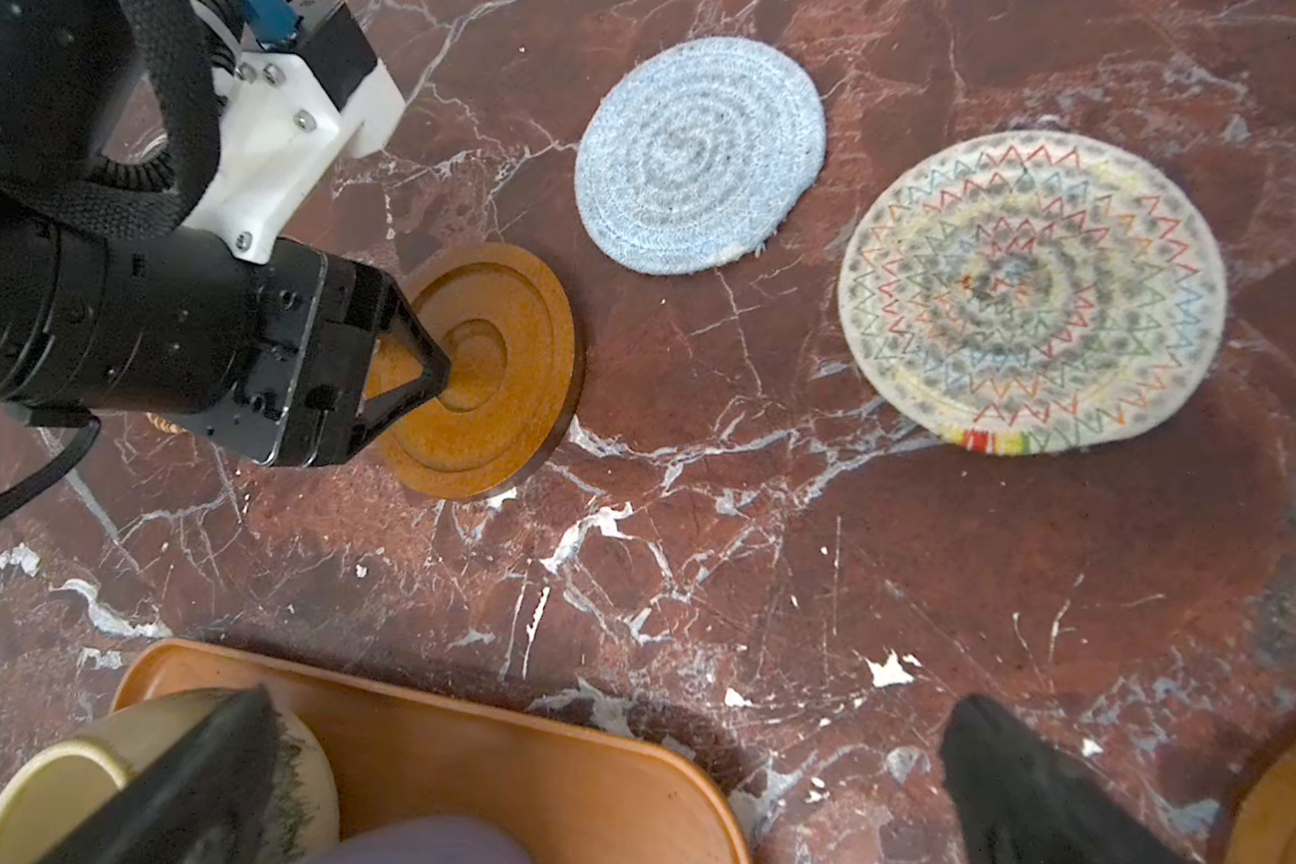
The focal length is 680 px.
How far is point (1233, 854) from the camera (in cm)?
16.2
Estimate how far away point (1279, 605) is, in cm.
17.8
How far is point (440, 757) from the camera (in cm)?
25.8
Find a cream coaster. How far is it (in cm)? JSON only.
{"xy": [1030, 290], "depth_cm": 21.8}
